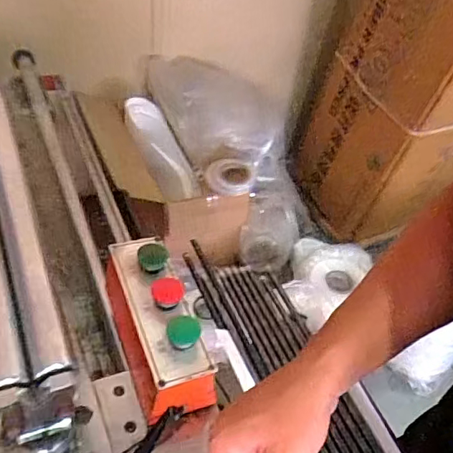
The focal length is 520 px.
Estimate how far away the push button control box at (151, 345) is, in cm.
65.8
